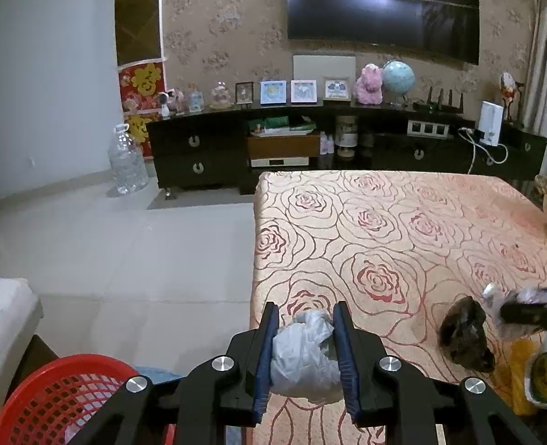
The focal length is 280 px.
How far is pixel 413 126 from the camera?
123.1 cm

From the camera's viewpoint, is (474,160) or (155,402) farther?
(474,160)

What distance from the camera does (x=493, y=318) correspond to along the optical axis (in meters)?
0.186

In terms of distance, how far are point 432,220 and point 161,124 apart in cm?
127.5

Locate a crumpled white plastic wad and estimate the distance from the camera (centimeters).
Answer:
(303, 359), 9.1 centimeters

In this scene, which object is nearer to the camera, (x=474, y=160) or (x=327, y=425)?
(x=327, y=425)

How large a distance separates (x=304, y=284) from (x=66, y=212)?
1.913 meters

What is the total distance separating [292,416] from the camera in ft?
0.637

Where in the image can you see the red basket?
(56,418)

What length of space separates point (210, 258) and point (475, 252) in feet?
2.929

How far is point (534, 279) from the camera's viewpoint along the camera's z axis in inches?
11.19

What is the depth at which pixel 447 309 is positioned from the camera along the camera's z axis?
27.2cm

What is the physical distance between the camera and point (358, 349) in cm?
8.3

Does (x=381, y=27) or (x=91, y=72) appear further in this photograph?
(x=91, y=72)

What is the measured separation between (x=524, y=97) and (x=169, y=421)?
2351 mm

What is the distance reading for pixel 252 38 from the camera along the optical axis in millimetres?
1432

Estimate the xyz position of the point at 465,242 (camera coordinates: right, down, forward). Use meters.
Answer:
(0.308, 0.028, 0.378)

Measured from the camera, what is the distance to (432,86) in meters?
1.480

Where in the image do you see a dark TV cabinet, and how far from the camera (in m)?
[394,155], 1.282 m

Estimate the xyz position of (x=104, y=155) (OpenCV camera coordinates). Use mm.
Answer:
(-1276, -515, 1818)
